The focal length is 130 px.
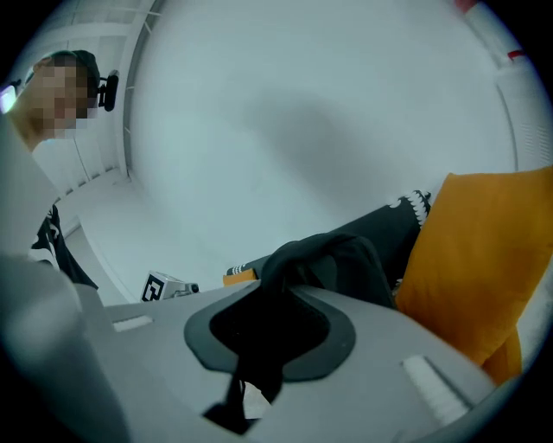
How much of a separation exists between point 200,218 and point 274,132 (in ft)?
3.080

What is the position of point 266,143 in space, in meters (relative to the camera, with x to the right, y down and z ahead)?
(-0.034, -0.340, 0.536)

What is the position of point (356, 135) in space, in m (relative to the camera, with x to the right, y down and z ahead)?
(0.296, -0.301, 0.378)

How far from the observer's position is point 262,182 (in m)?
0.653

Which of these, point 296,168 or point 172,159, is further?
point 172,159

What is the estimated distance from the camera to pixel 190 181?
2.956 ft

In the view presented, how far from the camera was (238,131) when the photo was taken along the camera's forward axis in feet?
1.818

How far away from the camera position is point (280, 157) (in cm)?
54.8

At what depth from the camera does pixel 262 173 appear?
2.051ft

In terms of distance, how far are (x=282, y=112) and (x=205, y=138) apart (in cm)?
49.5

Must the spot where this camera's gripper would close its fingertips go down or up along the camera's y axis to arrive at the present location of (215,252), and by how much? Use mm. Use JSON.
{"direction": "down", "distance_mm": 287}

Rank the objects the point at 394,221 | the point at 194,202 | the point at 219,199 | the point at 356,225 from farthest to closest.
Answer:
the point at 194,202
the point at 219,199
the point at 356,225
the point at 394,221

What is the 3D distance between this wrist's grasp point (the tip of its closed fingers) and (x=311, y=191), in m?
0.522

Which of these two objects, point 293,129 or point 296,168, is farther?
point 296,168

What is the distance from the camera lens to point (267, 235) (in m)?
0.827

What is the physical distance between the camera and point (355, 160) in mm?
424

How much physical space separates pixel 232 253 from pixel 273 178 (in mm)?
816

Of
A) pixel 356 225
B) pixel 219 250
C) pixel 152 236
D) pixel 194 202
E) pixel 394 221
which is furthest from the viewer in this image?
pixel 152 236

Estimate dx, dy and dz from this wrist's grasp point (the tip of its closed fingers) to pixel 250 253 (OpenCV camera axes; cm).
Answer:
(-18.3, 22.3, 90.3)

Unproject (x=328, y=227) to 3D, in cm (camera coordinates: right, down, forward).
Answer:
(27.0, 4.3, 61.6)

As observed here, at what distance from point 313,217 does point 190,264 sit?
2.020 metres

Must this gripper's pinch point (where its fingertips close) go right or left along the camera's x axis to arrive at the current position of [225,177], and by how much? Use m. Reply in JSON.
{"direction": "left", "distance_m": 0.288}

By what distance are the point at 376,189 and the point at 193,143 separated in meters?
1.034

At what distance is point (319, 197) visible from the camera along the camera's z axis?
564mm

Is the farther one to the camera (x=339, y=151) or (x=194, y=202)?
(x=194, y=202)

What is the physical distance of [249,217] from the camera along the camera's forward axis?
0.818 meters

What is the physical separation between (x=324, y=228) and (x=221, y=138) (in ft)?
2.366
